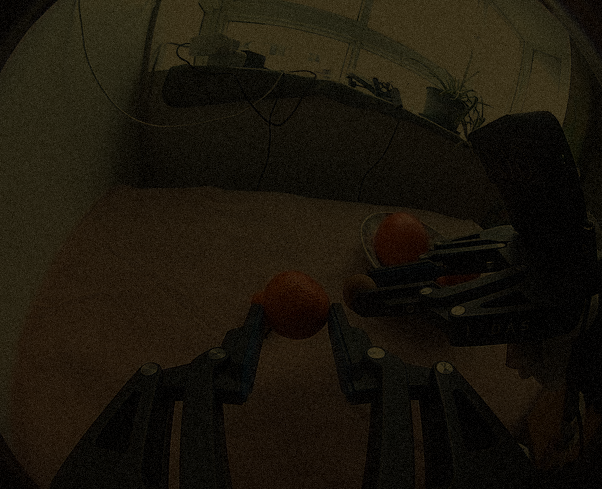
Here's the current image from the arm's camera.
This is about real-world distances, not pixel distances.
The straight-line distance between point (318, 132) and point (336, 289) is 332 millimetres.
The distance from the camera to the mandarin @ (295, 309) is 105 millimetres.
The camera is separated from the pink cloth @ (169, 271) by 198 millimetres.
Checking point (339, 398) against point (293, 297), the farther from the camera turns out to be point (339, 398).
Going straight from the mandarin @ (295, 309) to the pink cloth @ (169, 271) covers 153 millimetres.
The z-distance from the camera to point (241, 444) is 104 millimetres.
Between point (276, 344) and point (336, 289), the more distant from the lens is point (336, 289).
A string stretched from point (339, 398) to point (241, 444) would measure 77 millimetres.
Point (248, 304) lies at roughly 195 millimetres from the camera.
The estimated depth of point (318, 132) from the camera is 416 millimetres.
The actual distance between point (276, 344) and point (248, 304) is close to 46 millimetres.
